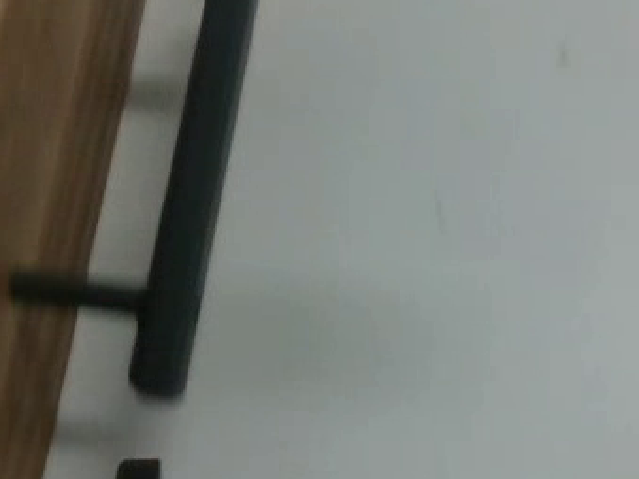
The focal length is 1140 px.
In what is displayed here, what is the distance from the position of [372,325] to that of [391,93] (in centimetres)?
8.8

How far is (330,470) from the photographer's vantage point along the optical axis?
368 mm

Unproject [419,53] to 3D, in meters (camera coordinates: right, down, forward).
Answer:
(0.036, -0.068, 0.424)

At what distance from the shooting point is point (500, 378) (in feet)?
1.23

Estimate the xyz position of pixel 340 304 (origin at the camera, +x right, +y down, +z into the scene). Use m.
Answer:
(0.007, 0.022, 0.391)

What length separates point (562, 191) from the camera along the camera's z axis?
397mm

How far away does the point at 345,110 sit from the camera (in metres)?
0.42

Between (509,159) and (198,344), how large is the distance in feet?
0.41

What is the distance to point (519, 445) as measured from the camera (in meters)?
0.37

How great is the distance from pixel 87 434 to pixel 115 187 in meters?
0.09

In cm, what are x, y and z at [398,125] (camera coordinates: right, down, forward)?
(2.8, -4.1, 41.4)

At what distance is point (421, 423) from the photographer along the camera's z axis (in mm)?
372

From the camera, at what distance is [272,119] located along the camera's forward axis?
42.0 centimetres

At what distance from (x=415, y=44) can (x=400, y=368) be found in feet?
0.41

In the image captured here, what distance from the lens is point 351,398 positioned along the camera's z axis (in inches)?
14.85

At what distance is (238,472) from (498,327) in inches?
3.86

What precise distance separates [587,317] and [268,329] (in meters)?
0.10

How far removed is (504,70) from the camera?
0.42m
